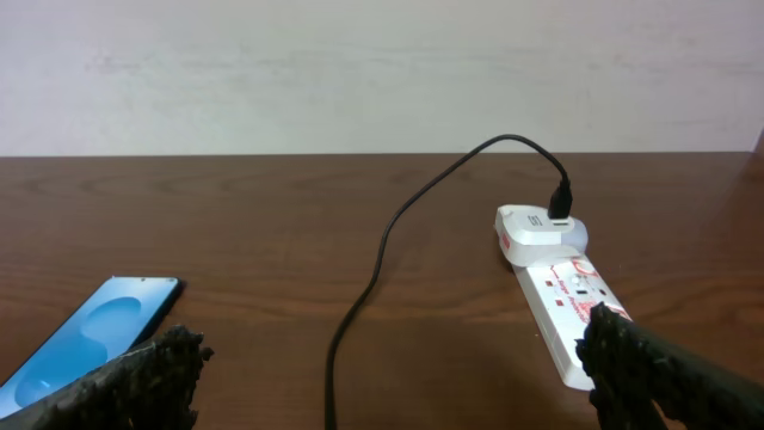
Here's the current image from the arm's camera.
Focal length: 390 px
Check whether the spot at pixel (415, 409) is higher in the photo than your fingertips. No.
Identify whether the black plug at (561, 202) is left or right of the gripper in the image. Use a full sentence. To center on the black plug at (561, 202), the arm must translate right.
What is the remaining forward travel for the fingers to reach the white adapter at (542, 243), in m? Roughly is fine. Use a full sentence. The along-axis distance from the fingertips to the white adapter at (542, 243) works out to 0.21 meters.
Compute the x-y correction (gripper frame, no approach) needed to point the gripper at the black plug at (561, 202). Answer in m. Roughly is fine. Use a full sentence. In the tool frame, pointing the fingers straight at the black plug at (561, 202) calls for a shift of 0.15 meters to the right and 0.06 meters down.
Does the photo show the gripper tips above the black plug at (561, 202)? No.
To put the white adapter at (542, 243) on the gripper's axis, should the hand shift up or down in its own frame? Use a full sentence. In the gripper's own frame, pointing straight at the white adapter at (542, 243) requires the gripper to move down.
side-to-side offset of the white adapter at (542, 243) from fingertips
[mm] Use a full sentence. The left/right gap between the gripper fingers and the white adapter at (542, 243) measures 135 millimeters to the right.
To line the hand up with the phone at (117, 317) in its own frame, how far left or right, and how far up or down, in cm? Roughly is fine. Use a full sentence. To line the gripper up with the phone at (117, 317) in its own frame, it should move 21 centimeters to the left and 14 centimeters down.
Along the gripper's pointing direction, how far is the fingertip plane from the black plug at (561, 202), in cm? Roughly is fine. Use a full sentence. The fingertips would come level with the black plug at (561, 202) after a forward move of 23 centimeters.
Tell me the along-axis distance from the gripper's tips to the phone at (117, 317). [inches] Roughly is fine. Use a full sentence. The along-axis distance from the fingertips to the phone at (117, 317) works out to 7 inches.
